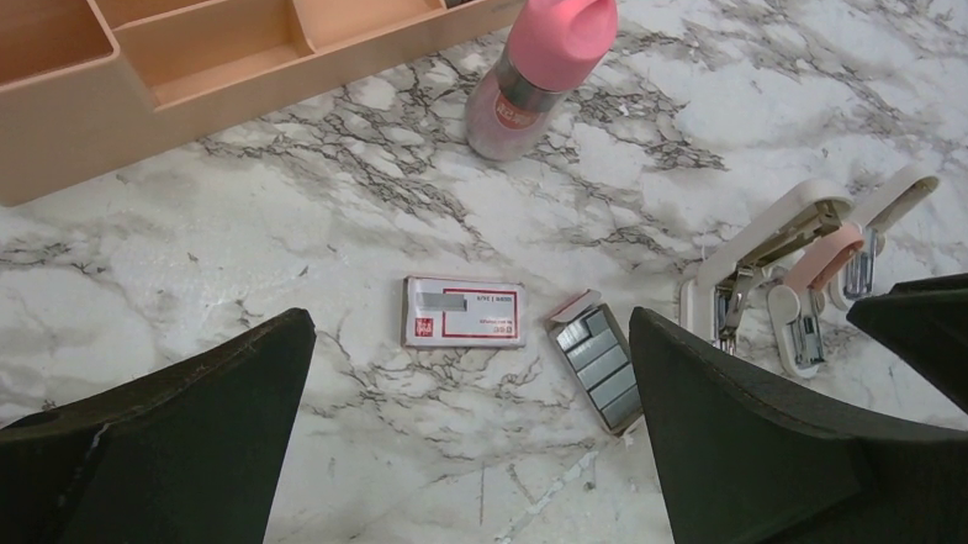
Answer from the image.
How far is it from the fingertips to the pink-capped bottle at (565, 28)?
~13.5 cm
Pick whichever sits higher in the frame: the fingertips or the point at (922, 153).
the point at (922, 153)
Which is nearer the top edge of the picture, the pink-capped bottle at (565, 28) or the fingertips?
the pink-capped bottle at (565, 28)
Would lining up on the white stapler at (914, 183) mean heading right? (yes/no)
yes
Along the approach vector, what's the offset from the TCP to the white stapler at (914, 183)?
~18.8 cm
